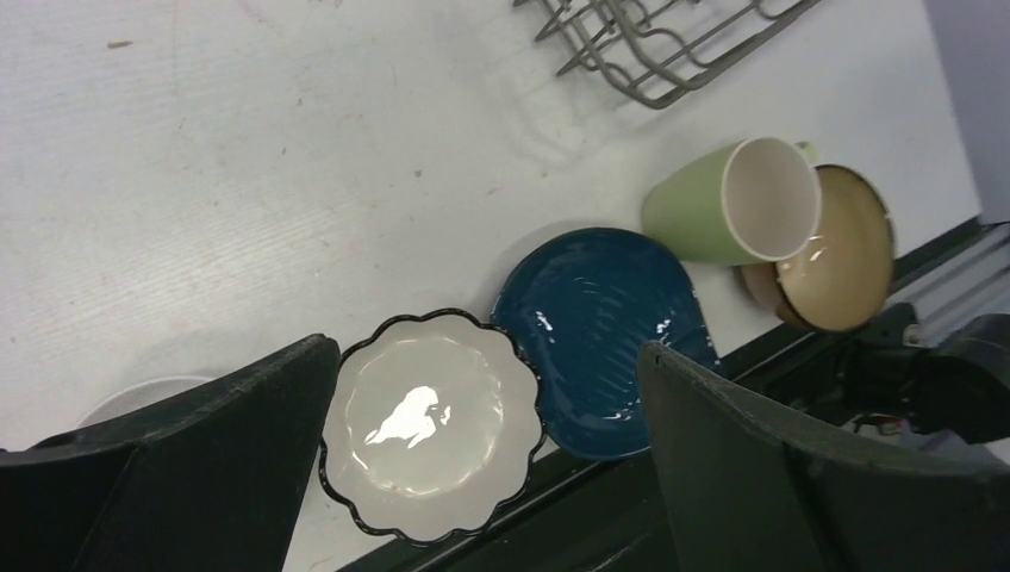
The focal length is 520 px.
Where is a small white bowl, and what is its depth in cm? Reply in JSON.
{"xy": [432, 434], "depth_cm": 35.0}
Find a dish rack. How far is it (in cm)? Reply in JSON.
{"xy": [661, 44], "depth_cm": 41.6}
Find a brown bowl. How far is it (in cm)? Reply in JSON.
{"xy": [822, 288], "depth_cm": 43.5}
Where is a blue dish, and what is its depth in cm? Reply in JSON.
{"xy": [598, 298], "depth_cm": 36.3}
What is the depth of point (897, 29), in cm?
51.2
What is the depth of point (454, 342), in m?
0.352
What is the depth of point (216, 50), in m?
0.313
